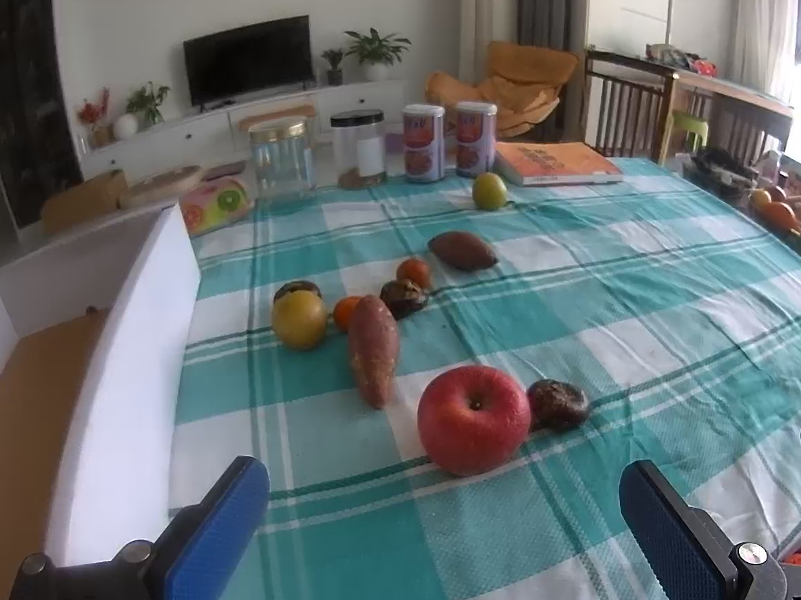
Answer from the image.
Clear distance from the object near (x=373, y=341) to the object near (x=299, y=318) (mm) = 28
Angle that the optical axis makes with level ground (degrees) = 36
